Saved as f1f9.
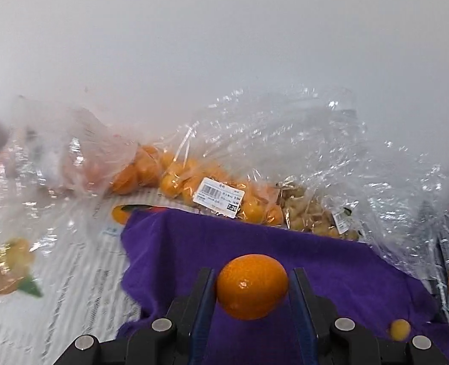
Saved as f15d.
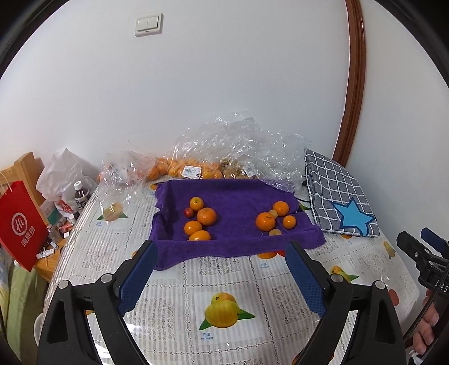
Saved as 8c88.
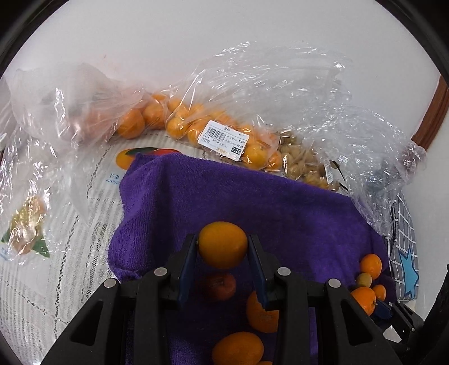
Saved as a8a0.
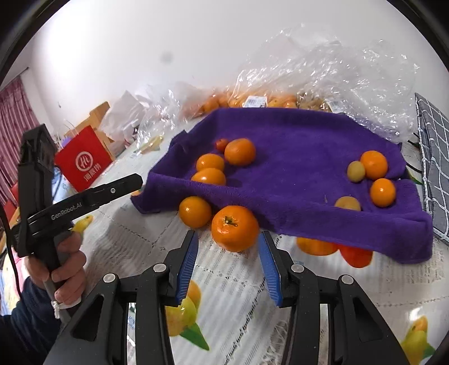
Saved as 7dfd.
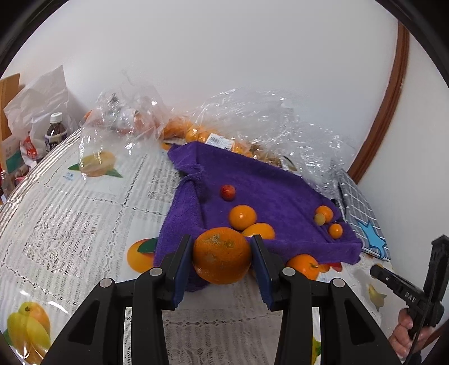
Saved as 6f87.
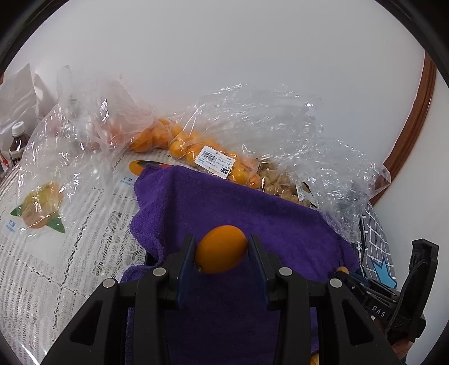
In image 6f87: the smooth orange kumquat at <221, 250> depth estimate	111 millimeters
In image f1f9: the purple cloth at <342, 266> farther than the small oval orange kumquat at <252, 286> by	183 millimeters
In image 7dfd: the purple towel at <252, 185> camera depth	323 millimeters
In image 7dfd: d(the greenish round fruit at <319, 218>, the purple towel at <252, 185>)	147 millimeters
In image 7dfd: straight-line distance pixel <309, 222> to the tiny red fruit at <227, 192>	176 millimeters
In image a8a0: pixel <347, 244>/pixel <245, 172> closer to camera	pixel <347, 244>
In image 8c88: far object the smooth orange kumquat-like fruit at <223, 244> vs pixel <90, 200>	pixel <90, 200>
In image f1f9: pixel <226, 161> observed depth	356 millimeters
